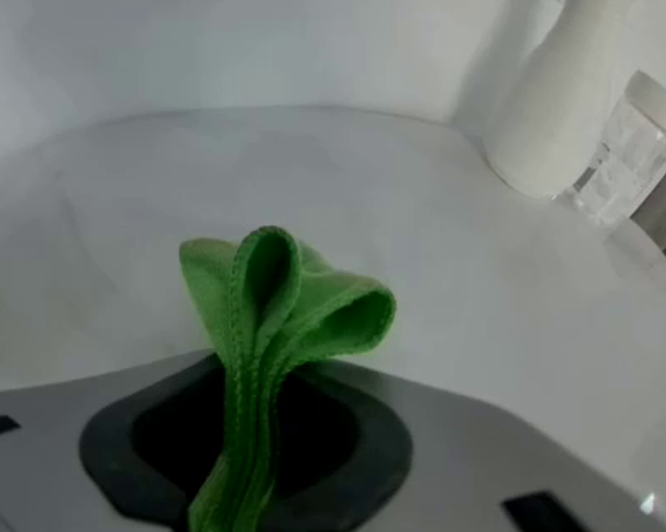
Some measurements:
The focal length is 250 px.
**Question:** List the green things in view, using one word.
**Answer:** Cloth

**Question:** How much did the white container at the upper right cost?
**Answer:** I can't tell its price from the photo.

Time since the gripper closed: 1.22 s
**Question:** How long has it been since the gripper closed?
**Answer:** 1.22 s

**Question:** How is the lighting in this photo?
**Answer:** Rather dim and greyish

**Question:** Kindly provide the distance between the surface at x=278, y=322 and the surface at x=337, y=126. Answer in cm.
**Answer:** 21

